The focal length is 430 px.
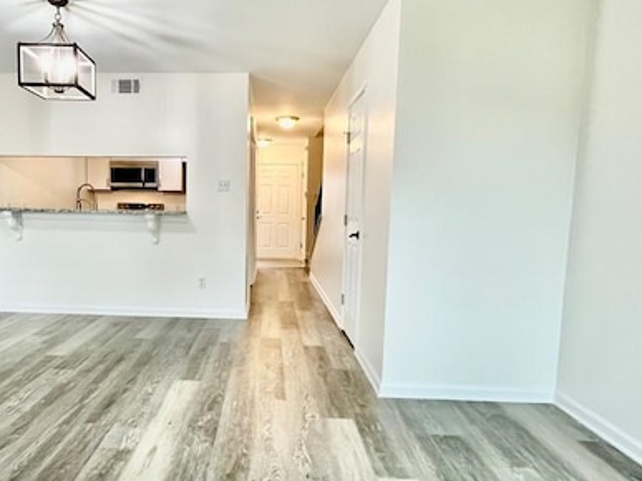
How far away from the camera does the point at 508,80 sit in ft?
8.79

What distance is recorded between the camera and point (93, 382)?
255 centimetres

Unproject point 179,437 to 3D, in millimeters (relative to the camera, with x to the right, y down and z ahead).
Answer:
(-704, 964, 2020)

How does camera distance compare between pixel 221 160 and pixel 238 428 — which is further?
pixel 221 160

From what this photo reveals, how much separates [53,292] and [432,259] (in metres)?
3.73

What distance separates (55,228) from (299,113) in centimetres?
353

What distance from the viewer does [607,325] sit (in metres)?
2.49

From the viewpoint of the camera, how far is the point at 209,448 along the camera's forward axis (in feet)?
6.41

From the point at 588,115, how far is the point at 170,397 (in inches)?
111

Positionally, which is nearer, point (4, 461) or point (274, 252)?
point (4, 461)

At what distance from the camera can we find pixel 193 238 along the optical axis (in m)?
4.27

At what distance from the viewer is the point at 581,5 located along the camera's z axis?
2.69 meters

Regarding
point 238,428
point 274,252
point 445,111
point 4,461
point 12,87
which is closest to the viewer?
point 4,461

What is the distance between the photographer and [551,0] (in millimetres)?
2675

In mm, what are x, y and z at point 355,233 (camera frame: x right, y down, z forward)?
(240, -57, 3684)

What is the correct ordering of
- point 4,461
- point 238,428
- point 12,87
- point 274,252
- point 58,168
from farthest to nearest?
point 274,252
point 58,168
point 12,87
point 238,428
point 4,461

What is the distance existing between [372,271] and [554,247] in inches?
41.2

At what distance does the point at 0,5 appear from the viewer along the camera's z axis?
8.11 feet

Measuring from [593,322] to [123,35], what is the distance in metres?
3.54

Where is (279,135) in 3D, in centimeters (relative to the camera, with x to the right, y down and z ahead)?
(-84, -191, 792)

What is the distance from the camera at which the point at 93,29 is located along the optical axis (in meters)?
2.91

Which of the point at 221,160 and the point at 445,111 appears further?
the point at 221,160

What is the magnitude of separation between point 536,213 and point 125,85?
3686 millimetres
